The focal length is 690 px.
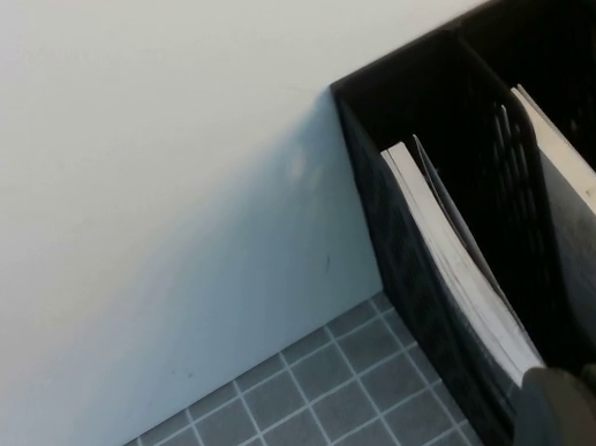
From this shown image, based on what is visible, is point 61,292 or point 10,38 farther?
point 61,292

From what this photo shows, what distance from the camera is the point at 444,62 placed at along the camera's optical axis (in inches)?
17.53

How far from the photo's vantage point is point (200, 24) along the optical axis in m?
0.366

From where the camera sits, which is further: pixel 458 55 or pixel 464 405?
pixel 464 405

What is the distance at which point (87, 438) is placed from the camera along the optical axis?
0.600 m

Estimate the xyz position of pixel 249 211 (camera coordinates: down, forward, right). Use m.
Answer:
(-0.008, 0.486, -0.034)

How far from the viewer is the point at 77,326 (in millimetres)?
491

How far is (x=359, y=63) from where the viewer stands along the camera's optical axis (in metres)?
0.432

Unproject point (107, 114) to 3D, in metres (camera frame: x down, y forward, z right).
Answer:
(-0.059, 0.380, -0.103)

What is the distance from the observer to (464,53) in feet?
1.387

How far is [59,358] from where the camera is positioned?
50.7cm

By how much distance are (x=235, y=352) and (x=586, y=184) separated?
1.128 ft

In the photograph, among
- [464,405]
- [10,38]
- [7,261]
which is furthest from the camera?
[464,405]

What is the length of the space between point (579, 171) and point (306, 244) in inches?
8.84

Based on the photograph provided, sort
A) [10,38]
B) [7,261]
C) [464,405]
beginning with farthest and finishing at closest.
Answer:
[464,405]
[7,261]
[10,38]

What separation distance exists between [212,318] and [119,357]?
7.8 cm

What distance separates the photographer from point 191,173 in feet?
1.434

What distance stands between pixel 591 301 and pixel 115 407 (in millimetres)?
384

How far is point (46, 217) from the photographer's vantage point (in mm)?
411

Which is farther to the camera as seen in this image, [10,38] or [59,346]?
[59,346]

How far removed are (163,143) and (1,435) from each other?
0.950 ft

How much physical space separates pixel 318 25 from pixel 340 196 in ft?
0.503

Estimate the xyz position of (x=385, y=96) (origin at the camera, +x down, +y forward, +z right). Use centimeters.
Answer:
(-8.1, 44.9, 5.6)
